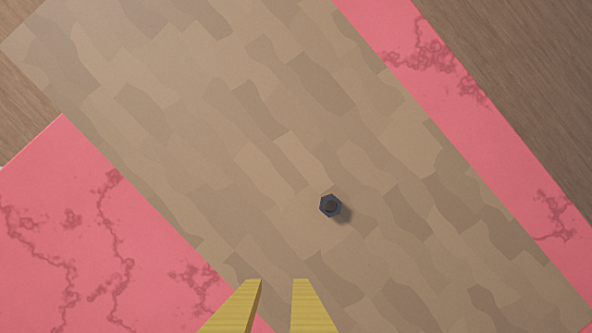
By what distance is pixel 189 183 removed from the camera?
234mm

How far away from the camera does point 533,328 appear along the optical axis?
252mm

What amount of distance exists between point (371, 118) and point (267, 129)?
0.084m

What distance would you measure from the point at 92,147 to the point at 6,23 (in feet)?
4.096

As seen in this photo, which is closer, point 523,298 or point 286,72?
point 286,72

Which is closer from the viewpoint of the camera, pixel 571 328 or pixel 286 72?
pixel 286 72

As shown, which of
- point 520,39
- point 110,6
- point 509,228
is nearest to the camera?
point 110,6

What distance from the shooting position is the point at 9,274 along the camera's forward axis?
0.781 ft

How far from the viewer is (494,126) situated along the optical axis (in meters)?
0.239

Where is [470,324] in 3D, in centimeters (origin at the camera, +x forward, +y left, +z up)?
(25.0, -15.0, -13.5)

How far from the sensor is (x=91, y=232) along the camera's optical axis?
0.237 m

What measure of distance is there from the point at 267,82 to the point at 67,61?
0.154 m

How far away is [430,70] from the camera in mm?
235

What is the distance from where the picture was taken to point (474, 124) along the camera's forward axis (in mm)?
239

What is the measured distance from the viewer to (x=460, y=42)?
3.485ft

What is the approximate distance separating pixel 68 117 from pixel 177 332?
0.195 m

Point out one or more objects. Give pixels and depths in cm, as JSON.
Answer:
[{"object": "nut", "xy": [335, 210], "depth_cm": 23.3}]

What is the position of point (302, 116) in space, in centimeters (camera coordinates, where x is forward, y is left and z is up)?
(23.3, -0.6, 4.0)
